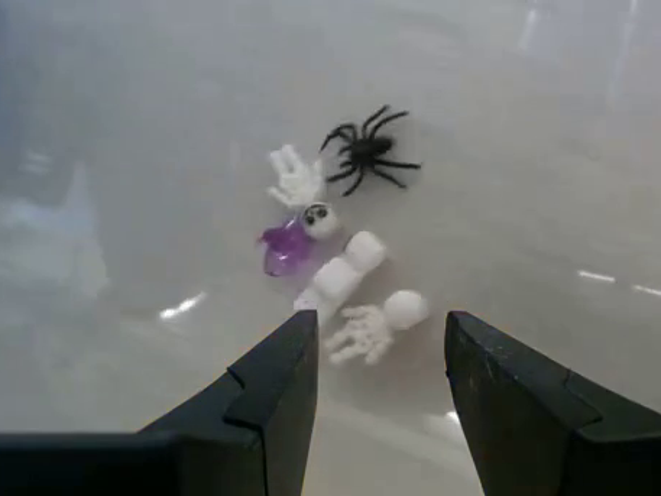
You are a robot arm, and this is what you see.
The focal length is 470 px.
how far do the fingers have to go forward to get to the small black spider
2.7 in forward.

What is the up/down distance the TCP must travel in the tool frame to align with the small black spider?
Jog 1.4 in up.

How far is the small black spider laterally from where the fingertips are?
Close to 0.2 in to the left.

